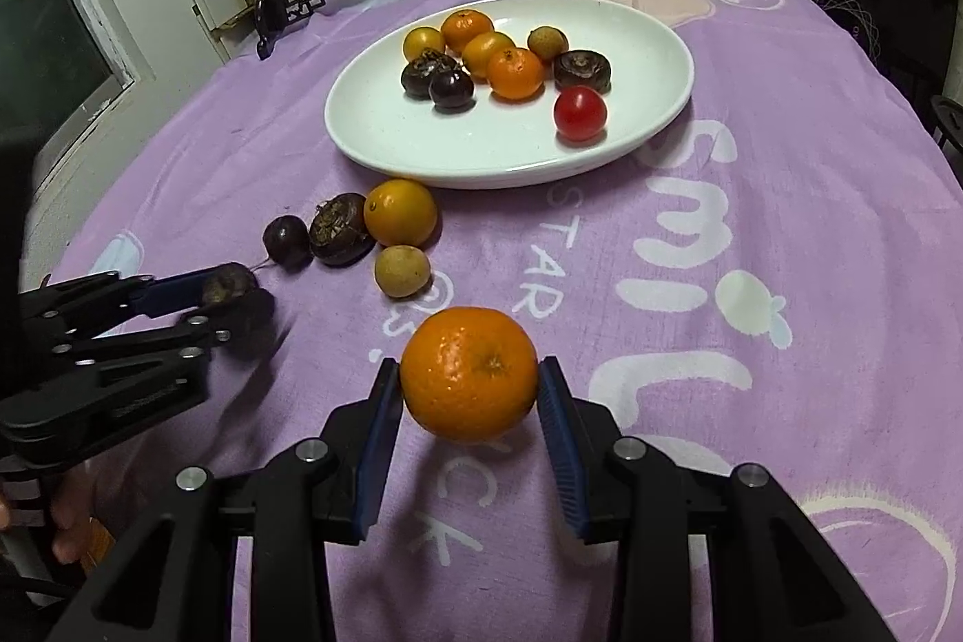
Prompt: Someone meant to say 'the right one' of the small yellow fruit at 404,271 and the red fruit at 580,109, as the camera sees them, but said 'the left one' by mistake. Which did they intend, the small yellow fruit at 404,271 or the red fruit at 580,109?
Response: the red fruit

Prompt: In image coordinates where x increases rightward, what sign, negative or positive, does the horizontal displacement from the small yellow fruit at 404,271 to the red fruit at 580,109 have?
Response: positive

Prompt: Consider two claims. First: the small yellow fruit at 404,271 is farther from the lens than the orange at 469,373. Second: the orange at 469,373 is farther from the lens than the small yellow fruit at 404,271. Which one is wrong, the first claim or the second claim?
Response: the second claim

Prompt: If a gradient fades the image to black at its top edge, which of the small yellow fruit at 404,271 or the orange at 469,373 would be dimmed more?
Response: the small yellow fruit

